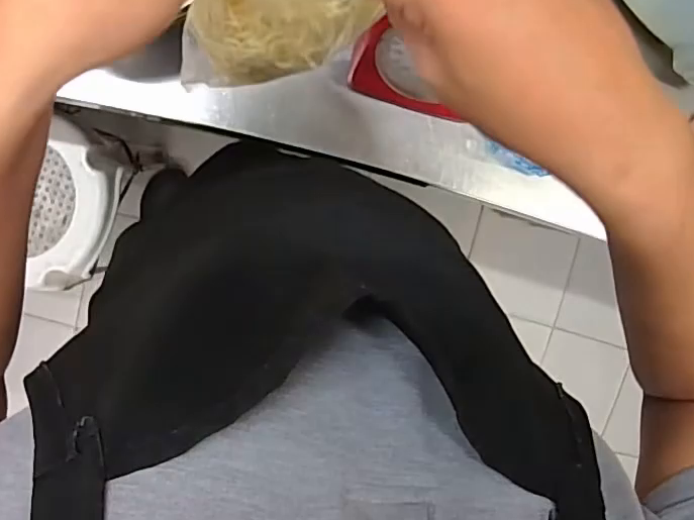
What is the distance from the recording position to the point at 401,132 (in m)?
0.63

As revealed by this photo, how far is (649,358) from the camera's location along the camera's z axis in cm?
35.0

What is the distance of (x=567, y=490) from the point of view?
240 mm

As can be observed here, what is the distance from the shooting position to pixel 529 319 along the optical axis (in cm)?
164.9

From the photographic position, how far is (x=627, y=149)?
0.732ft

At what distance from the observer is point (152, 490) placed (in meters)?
0.20

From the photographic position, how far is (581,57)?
0.21 metres

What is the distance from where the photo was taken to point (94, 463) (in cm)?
20.4
